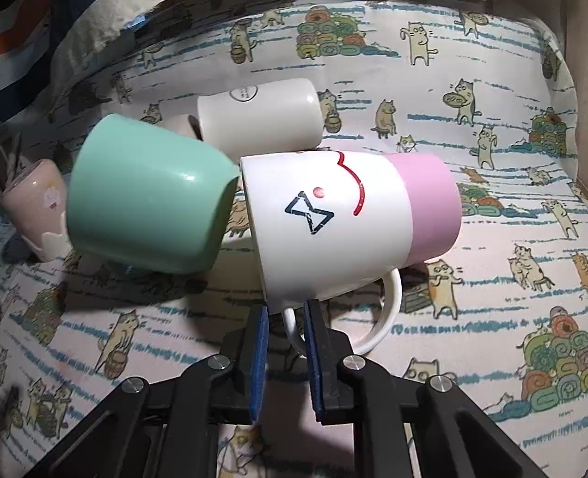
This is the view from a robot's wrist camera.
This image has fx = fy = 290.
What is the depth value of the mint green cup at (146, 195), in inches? 5.0 inches
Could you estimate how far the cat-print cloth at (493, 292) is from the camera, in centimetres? 14.2 centimetres
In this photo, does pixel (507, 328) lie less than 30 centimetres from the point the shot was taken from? yes
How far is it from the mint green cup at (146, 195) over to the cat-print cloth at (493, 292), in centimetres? 20.5 centimetres
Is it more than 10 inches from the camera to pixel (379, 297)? no
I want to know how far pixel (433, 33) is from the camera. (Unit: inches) 8.5 inches
